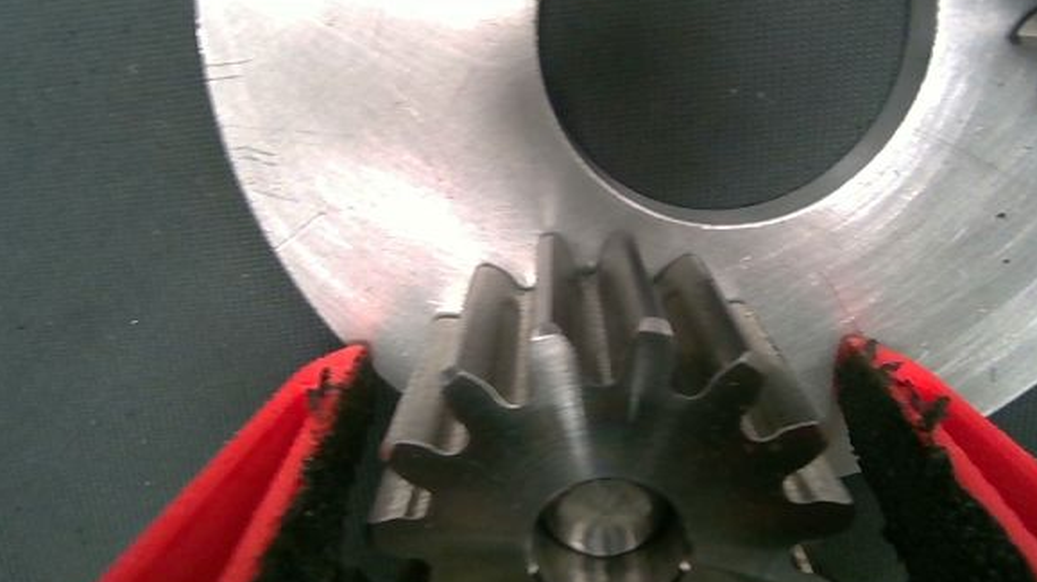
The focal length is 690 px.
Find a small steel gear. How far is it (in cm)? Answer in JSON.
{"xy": [604, 443], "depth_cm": 7.4}
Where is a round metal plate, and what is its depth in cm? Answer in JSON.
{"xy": [402, 154], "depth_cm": 9.2}
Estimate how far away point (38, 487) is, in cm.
11.2
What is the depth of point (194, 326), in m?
0.106
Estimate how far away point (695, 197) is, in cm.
10.0
